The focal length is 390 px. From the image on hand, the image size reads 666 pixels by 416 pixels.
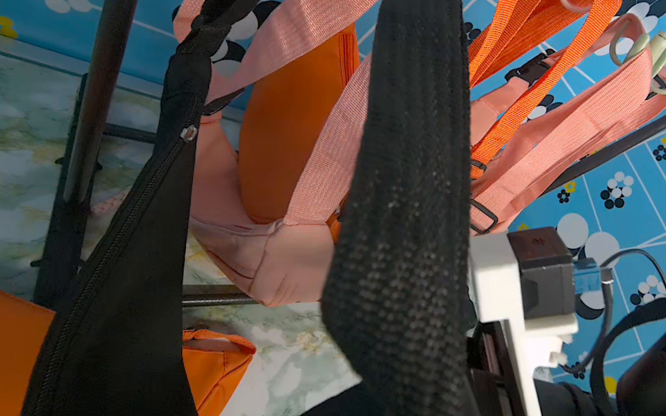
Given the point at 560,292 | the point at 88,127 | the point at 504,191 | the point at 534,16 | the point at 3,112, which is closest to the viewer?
the point at 560,292

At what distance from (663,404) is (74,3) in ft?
2.090

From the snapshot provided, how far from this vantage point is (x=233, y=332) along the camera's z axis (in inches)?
20.25

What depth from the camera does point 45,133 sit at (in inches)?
19.53

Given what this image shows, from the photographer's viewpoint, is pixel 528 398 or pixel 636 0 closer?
pixel 528 398

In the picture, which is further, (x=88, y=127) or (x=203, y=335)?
(x=203, y=335)

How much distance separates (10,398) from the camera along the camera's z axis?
0.378 m

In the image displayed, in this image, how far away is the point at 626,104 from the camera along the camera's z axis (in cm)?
31.1

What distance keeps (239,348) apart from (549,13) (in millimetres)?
459

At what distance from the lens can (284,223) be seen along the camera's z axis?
352mm

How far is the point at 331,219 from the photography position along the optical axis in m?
0.361

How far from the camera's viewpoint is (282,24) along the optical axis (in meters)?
0.314

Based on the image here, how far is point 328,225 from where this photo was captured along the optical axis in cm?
36.5

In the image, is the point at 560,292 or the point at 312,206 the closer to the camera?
the point at 560,292

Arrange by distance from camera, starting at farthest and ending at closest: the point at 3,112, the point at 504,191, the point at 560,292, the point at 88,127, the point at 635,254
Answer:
the point at 635,254
the point at 3,112
the point at 504,191
the point at 88,127
the point at 560,292

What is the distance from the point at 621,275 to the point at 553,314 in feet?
2.576

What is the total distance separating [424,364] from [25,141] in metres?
0.535

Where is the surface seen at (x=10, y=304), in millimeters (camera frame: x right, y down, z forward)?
(-250, 69, 395)

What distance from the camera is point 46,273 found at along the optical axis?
43.7cm

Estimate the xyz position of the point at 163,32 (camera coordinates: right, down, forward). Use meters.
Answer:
(-0.209, -0.214, 0.542)

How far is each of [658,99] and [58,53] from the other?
723 millimetres

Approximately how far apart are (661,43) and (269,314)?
526 millimetres

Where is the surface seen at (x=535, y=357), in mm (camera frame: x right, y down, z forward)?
(98, 68, 179)
